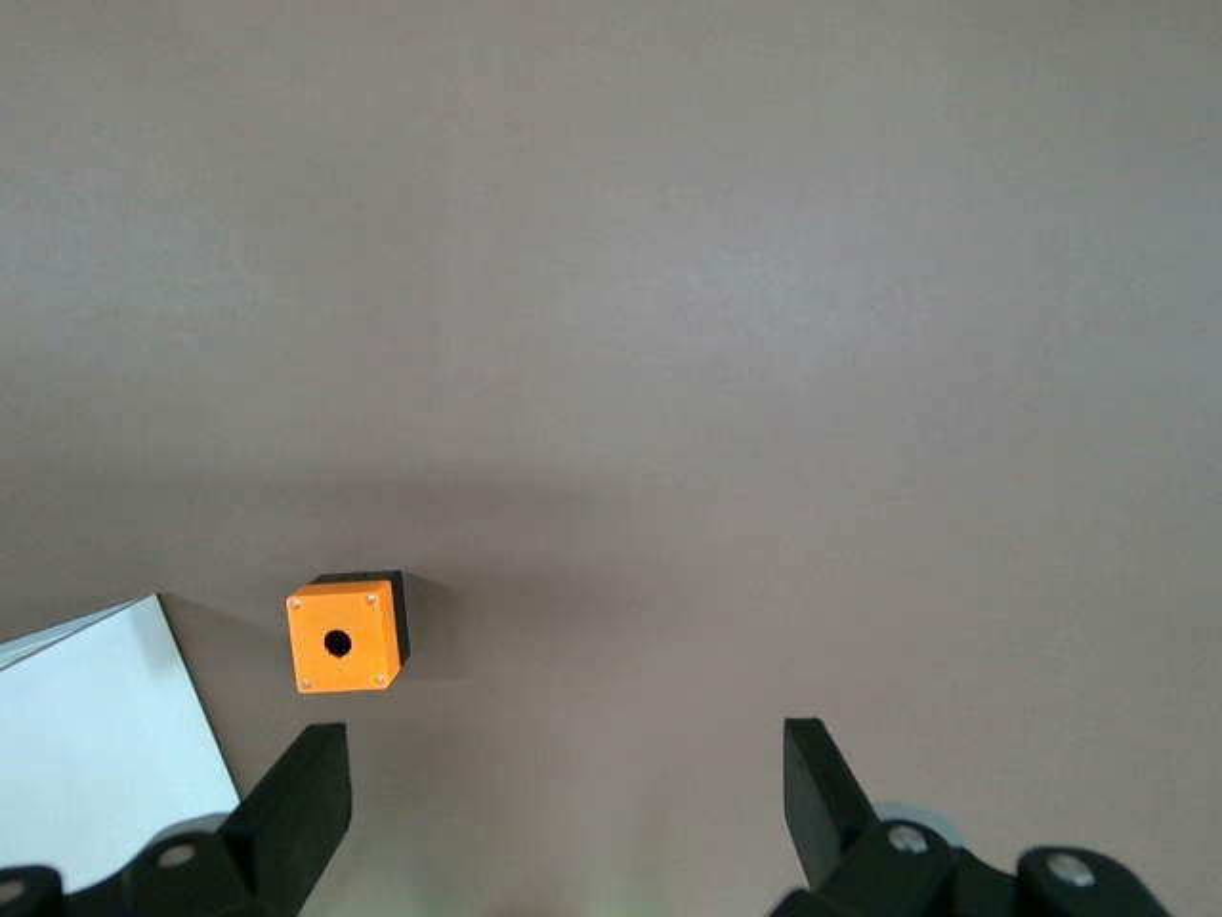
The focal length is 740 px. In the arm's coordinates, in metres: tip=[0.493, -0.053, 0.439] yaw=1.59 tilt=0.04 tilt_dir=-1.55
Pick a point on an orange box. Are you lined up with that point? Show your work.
Orange box: at (350, 616)
Spot straight below the gripper: (616, 470)
Offset right in the image ≈ -0.203 m
Offset up in the image ≈ -0.103 m
Image right, in the arm's axes = (cos(yaw), sin(yaw)) = (cos(1.59), sin(1.59)) = (-0.019, 1.000)
Image up, in the arm's axes = (-sin(yaw), cos(yaw)) = (-1.000, -0.019)
Move = offset right × image right + offset up × image up = -0.203 × (-0.019, 1.000) + (-0.103) × (-1.000, -0.019) = (0.107, -0.201) m
Goal = tip + move = (0.493, -0.053) + (0.107, -0.201) = (0.600, -0.254) m
Length of the move = √(0.107² + (-0.201)²) = 0.228 m
Lined up (within 0.02 m)? 0.228 ≥ 0.02, so no
